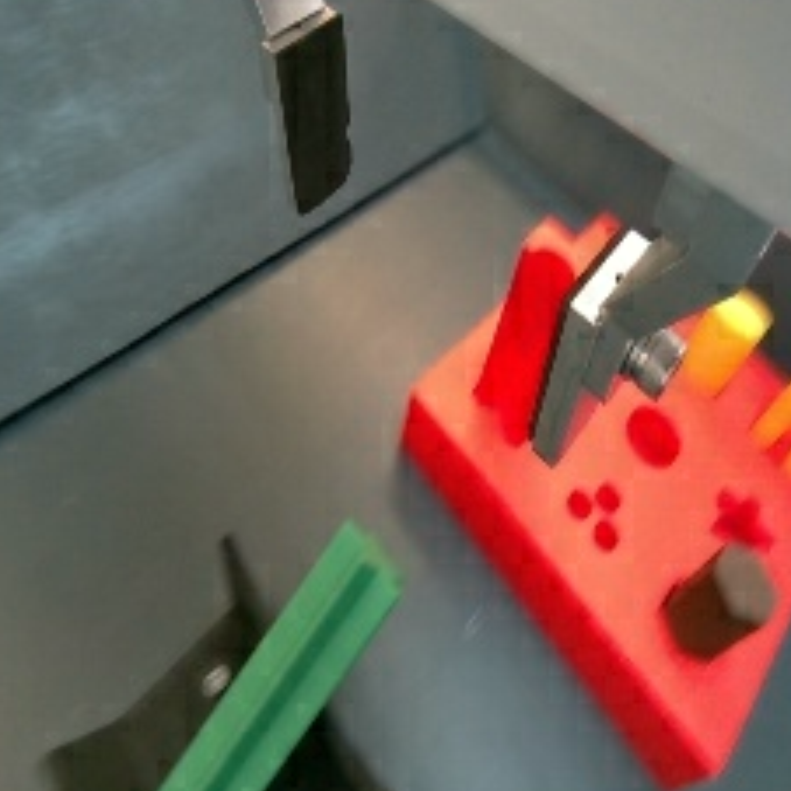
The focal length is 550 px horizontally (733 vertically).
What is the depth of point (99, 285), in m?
0.375
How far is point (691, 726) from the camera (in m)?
0.283
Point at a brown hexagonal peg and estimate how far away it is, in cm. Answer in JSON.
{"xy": [733, 596], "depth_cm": 26.4}
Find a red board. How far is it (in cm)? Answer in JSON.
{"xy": [593, 544], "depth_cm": 32.2}
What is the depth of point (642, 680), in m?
0.292
